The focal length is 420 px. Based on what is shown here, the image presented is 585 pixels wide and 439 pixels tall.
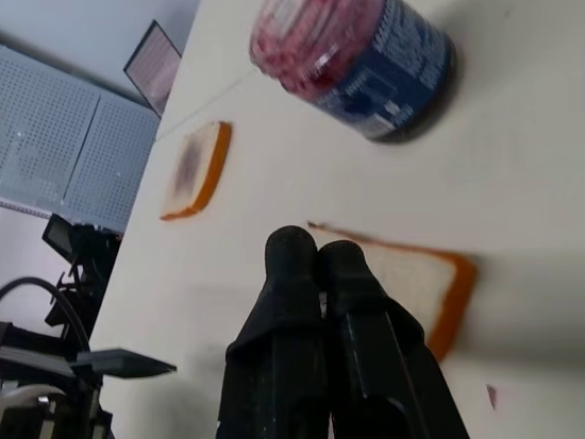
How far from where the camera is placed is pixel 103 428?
27.1cm

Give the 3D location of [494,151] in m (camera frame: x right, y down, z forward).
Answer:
(0.080, -0.027, 0.169)

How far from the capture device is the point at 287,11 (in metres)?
0.179

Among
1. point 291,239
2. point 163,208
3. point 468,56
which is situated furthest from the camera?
point 163,208

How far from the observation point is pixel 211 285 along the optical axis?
13.72 inches

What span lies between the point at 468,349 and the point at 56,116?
1.656 m

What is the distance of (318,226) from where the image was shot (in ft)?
0.813

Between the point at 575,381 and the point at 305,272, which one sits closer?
the point at 305,272

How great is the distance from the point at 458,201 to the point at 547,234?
39 millimetres

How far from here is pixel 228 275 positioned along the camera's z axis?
0.327 metres

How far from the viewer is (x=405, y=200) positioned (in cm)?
19.9

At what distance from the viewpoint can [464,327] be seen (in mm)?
154

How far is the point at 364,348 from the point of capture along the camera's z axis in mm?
64

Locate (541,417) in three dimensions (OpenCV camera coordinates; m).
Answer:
(0.074, 0.059, 0.125)

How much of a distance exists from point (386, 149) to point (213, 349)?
194 mm

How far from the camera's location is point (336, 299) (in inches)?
2.97

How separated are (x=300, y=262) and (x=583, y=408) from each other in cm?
9.5

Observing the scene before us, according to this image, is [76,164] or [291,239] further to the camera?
[76,164]

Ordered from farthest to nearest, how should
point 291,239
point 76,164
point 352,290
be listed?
point 76,164
point 291,239
point 352,290

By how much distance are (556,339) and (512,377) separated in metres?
0.019

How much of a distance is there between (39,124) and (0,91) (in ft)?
0.505

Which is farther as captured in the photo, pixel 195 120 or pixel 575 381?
pixel 195 120

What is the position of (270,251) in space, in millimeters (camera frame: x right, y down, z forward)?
(-5, 7, 97)
